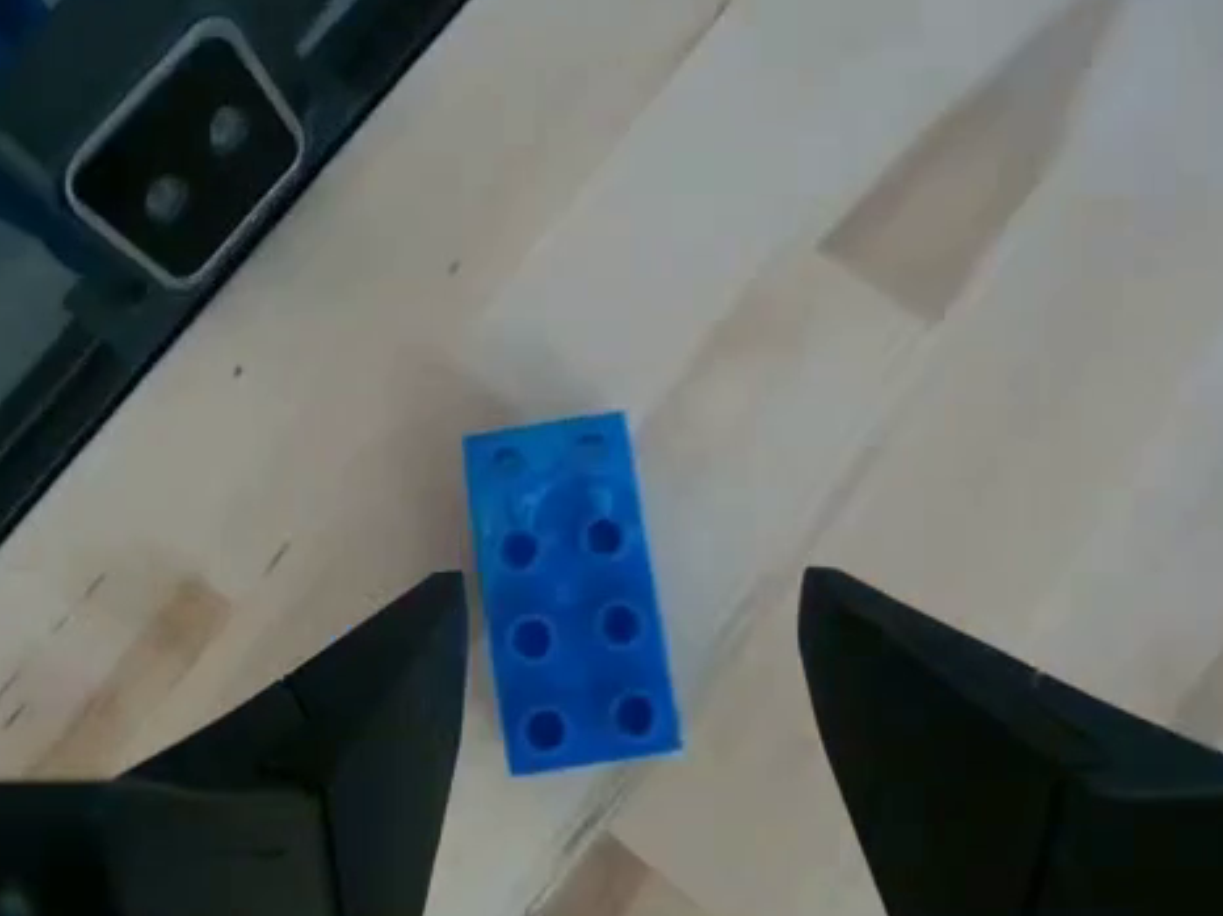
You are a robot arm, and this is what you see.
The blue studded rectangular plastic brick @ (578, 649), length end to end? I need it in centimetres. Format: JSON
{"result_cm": 6.3}
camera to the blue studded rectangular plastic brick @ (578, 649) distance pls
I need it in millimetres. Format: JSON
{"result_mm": 156}
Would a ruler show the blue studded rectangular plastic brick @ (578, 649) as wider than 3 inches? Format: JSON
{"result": false}
